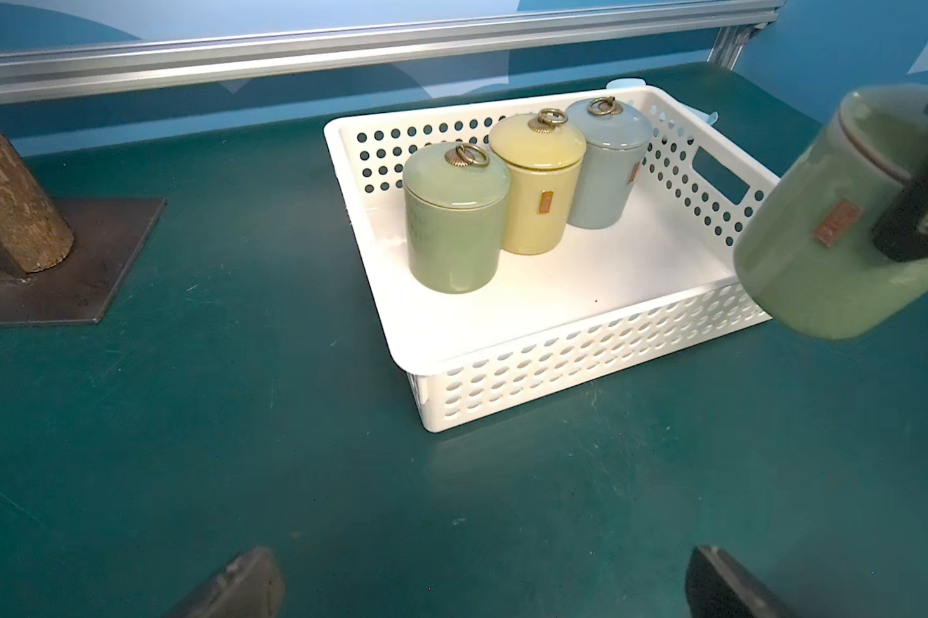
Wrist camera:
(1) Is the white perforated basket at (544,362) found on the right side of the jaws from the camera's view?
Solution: Yes
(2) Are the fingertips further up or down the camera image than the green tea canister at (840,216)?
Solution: In the camera image, the fingertips appear further down.
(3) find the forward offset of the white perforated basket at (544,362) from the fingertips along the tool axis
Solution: The white perforated basket at (544,362): 15.7 cm.
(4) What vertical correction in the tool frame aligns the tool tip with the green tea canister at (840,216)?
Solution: Shift 4.2 cm up.
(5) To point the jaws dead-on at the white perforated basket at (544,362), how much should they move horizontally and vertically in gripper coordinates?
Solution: You'd move 3.6 cm right and 5.4 cm down.
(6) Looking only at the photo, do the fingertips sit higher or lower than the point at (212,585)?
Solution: In the photo, the fingertips appear higher than the point at (212,585).
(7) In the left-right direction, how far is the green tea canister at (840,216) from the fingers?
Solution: Approximately 14.8 cm right.
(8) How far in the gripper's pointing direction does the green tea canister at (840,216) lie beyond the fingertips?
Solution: About 11.3 cm along the axis.
